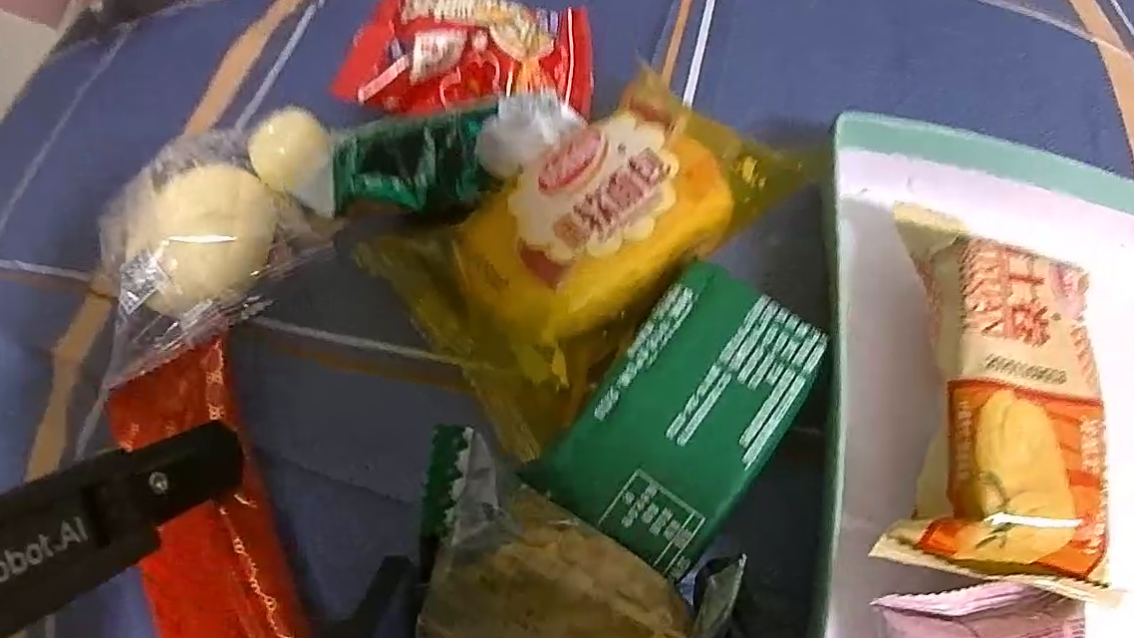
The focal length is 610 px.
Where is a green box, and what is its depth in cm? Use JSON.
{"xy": [691, 424], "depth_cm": 12.8}
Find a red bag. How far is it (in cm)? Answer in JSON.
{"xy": [471, 50], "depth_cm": 17.0}
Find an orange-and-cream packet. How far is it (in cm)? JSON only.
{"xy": [1009, 404], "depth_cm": 9.9}
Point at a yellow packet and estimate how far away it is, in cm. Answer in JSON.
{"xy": [601, 224], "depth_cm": 13.3}
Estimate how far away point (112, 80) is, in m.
0.300
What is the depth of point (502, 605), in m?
0.102
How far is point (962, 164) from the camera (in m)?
0.139
